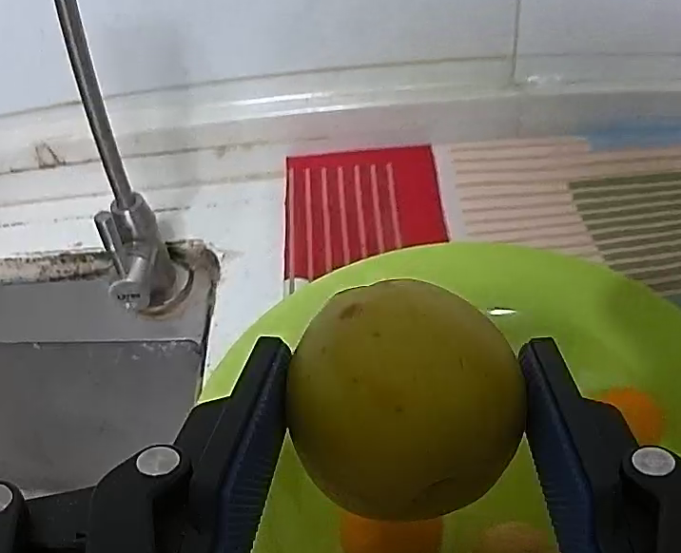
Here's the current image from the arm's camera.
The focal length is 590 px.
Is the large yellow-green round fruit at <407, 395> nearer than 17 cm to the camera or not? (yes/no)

yes

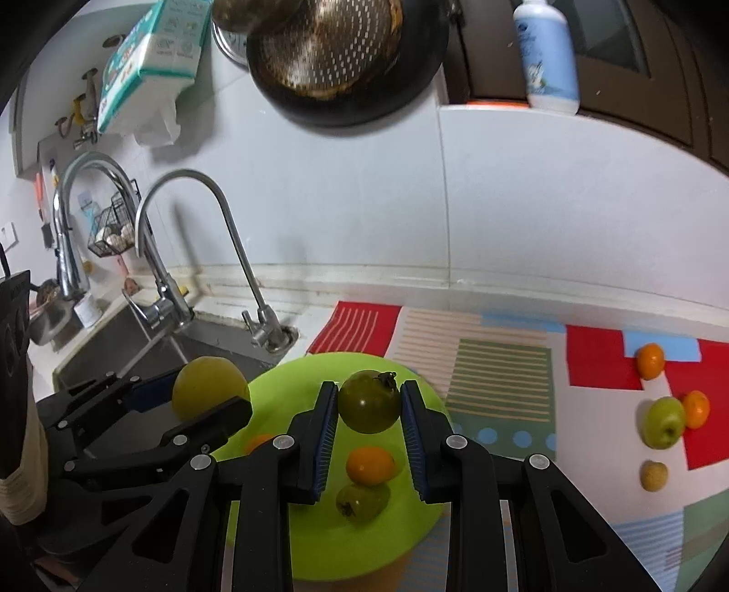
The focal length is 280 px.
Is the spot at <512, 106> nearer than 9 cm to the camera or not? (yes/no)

no

